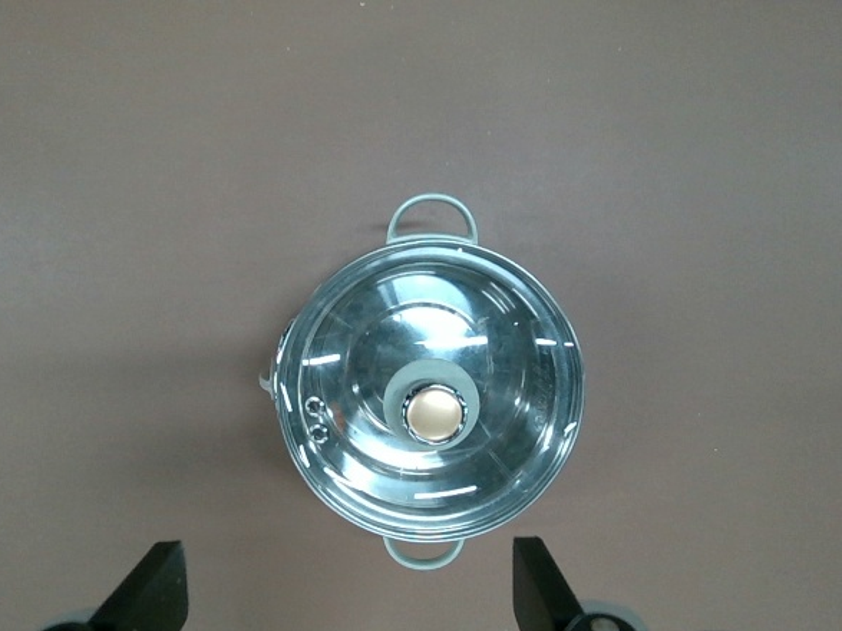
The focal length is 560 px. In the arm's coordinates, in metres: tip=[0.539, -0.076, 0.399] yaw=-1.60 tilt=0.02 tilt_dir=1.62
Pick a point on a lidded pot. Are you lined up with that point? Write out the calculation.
Lidded pot: at (428, 397)
Where the gripper would land: (380, 363)
Gap right in the picture ≈ 0.036 m
Gap up in the picture ≈ -0.002 m
Picture right, in the arm's axes = (cos(yaw), sin(yaw)) = (cos(-1.60), sin(-1.60)) = (-0.029, -1.000)
Picture up, in the arm's axes = (-sin(yaw), cos(yaw)) = (1.000, -0.029)
Move = gap right × picture right + gap up × picture up = 0.036 × (-0.029, -1.000) + (-0.002) × (1.000, -0.029) = (-0.003, -0.036) m
Goal = tip + move = (0.539, -0.076) + (-0.003, -0.036) = (0.536, -0.112) m
Length of the move = √((-0.003)² + (-0.036)²) = 0.036 m
Lined up (within 0.02 m)? 0.036 ≥ 0.02, so no
